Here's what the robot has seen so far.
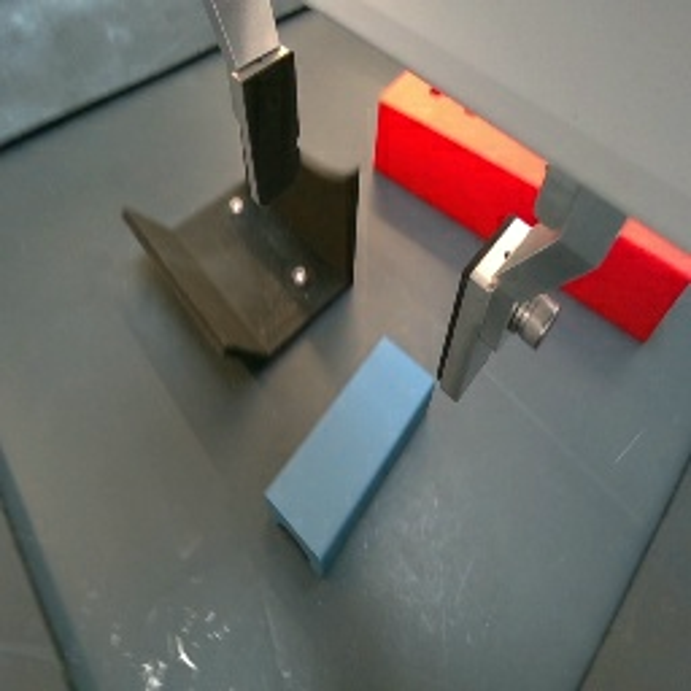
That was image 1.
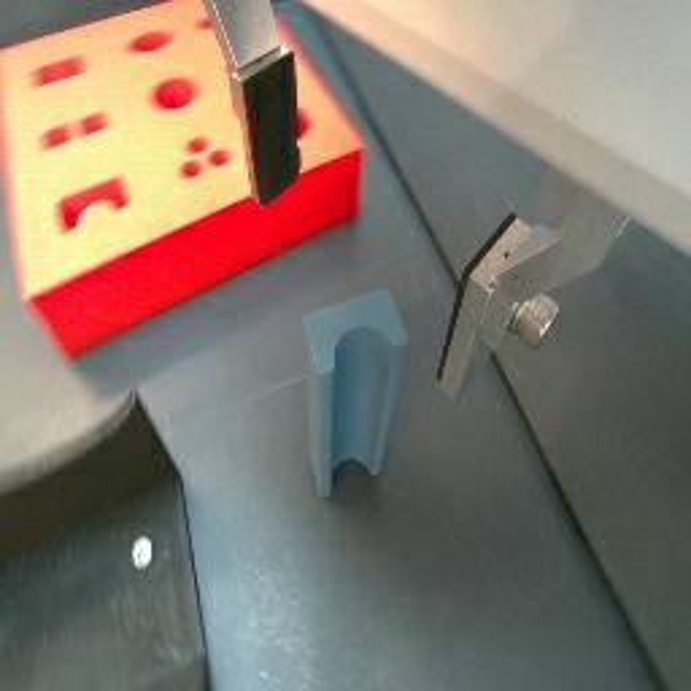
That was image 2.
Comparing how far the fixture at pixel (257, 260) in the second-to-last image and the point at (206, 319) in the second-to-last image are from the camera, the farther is the fixture at pixel (257, 260) in the second-to-last image.
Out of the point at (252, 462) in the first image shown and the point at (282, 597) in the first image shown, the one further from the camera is the point at (252, 462) in the first image shown.
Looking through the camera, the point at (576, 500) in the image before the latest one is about 9.2 inches away.
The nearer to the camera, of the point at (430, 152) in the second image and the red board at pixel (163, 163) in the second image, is the red board at pixel (163, 163) in the second image.
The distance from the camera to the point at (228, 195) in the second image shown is 10.9 inches.
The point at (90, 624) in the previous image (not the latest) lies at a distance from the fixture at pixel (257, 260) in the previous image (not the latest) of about 7.4 inches.
